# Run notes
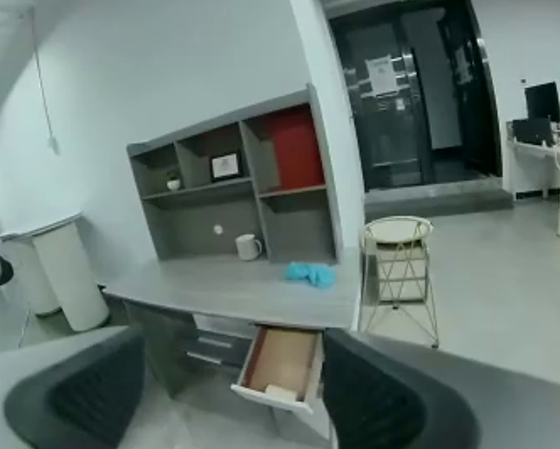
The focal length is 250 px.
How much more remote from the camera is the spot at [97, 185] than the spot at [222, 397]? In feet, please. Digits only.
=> 0.6
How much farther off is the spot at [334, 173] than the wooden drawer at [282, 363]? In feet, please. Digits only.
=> 0.8
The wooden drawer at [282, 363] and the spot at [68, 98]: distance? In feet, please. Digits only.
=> 6.7
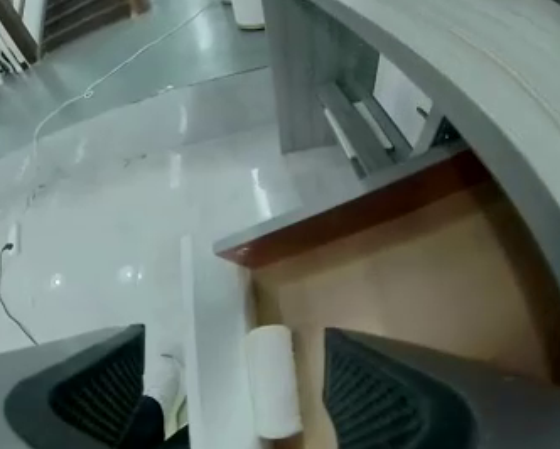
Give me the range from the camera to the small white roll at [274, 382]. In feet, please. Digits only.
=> 0.6
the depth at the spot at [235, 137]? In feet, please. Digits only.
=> 3.7
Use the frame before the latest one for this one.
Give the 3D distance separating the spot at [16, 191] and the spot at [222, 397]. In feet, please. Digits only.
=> 10.5
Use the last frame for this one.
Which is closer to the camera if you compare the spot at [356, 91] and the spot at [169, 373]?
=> spot at [169, 373]
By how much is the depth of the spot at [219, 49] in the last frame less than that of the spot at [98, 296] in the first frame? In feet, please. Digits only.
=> 1.4
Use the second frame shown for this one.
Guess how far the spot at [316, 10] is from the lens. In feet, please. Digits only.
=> 1.9
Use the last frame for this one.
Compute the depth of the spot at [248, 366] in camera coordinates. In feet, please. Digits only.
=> 0.6
